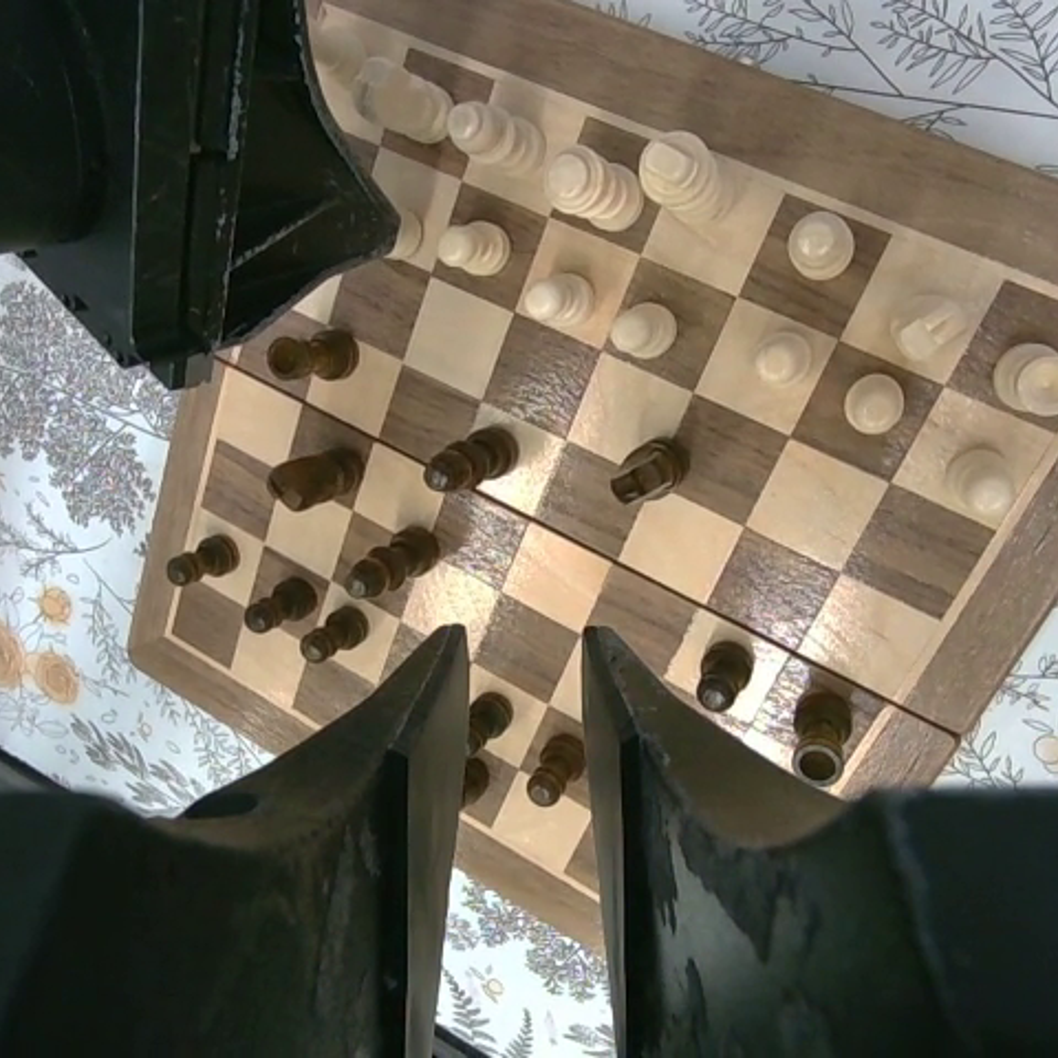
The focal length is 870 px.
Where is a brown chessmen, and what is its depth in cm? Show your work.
Position in the image: (214, 560)
Edges: (171, 578), (234, 547)
Size in the image = sqrt((234 - 171)^2 + (578 - 547)^2) = 70 px
Real size: about 2.7 cm
Depth = focal length * real size / size in the image = 870 * 2.7 / 70 = 33.6 cm
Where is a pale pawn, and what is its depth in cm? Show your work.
Position in the image: (488, 133)
Edges: (484, 164), (507, 114)
Size in the image = sqrt((507 - 484)^2 + (164 - 114)^2) = 55 px
Real size: about 1.4 cm
Depth = focal length * real size / size in the image = 870 * 1.4 / 55 = 22.1 cm
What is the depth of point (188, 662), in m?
0.355
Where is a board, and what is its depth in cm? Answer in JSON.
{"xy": [812, 541], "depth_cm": 25.5}
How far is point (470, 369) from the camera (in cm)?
27.9
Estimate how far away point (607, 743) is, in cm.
10.8
